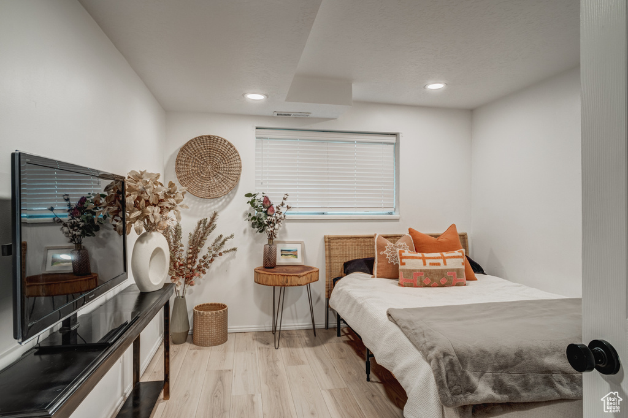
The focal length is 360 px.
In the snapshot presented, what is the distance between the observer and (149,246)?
6.74 ft

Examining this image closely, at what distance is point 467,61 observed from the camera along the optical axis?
9.13 ft

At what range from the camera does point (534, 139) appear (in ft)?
10.9

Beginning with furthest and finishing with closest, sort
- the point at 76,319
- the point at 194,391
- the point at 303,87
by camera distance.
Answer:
the point at 303,87 → the point at 194,391 → the point at 76,319

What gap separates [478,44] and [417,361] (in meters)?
2.12

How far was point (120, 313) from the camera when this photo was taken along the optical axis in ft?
5.62

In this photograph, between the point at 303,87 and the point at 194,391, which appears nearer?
the point at 194,391

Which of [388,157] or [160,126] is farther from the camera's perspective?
[388,157]

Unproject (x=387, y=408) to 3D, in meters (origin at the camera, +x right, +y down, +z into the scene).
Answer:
(0.46, 1.25, 2.27)

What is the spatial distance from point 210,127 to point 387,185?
6.61ft

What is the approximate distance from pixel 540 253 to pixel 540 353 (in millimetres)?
1803

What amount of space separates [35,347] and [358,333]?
1.94 metres

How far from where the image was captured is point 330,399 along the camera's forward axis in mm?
2379

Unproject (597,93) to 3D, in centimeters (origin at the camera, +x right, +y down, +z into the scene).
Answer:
(57, -23, 73)

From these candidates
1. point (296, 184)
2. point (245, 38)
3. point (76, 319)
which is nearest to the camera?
point (76, 319)

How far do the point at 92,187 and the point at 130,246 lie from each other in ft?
3.74

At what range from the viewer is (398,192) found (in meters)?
4.03

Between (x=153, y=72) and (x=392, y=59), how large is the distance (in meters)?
1.76

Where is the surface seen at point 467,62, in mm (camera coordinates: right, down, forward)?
(1191, -1139, 2797)

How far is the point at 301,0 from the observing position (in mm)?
1659

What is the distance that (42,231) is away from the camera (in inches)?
45.9

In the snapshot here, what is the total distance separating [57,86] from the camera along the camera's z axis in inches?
61.0

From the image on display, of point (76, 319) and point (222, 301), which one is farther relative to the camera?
point (222, 301)
